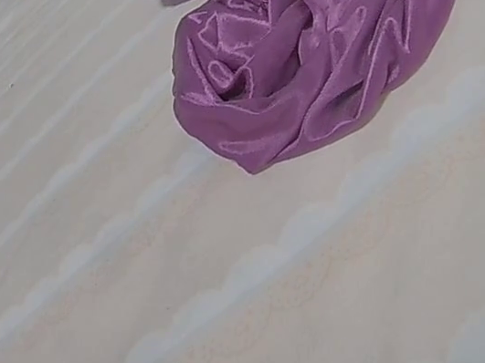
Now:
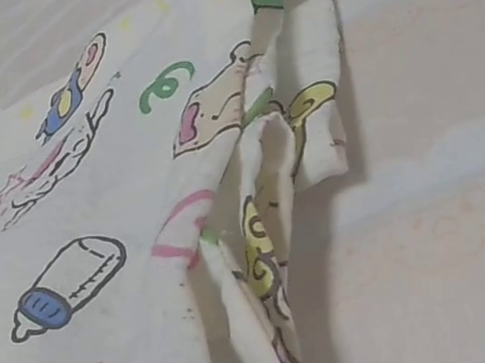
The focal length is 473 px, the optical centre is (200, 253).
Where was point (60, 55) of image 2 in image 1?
out of view
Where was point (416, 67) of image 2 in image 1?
out of view
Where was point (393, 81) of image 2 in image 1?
out of view
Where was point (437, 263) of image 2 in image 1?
out of view
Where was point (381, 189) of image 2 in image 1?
out of view
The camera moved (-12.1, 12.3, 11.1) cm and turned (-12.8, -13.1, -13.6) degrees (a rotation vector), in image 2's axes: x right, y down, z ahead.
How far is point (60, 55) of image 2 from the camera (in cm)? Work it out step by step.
Same point in image 1: out of view, so can't triangulate
Estimated depth ≈ 32.8 cm
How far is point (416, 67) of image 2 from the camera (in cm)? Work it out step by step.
Same point in image 1: out of view, so can't triangulate
Estimated depth ≈ 12.2 cm
